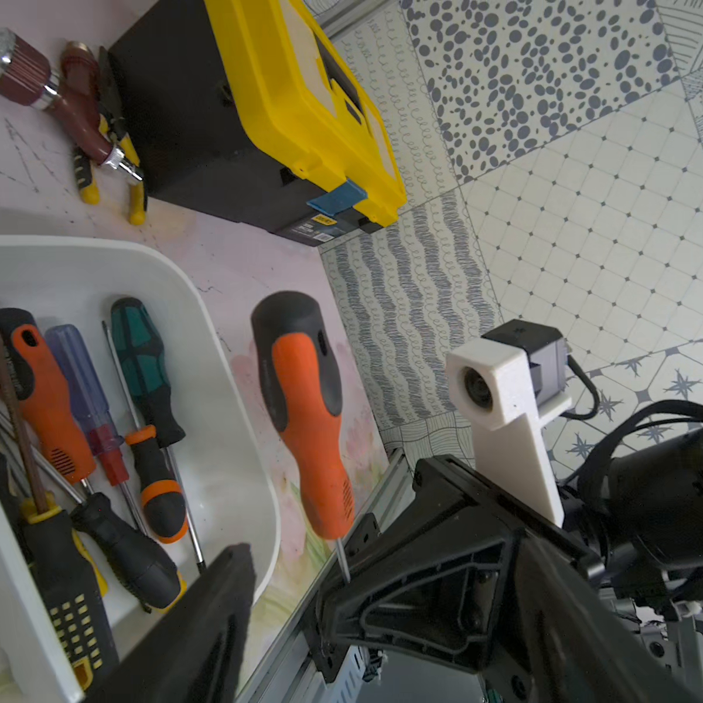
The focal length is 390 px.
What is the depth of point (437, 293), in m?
0.737
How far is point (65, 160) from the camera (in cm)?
31.4
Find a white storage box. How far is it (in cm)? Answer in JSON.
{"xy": [62, 276], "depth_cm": 25.8}
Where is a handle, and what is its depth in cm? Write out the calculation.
Pixel: (301, 384)
Edges: (287, 291), (323, 537)
Size in pixels = sqrt((323 - 287)**2 + (537 - 291)**2) = 249 px
True size ~ 8.3 cm
Depth = focal length * true size / size in pixels = 390 * 8.3 / 249 = 13.0 cm
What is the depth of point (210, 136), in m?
0.333
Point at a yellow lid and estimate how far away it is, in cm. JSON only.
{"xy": [313, 123], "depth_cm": 34.6}
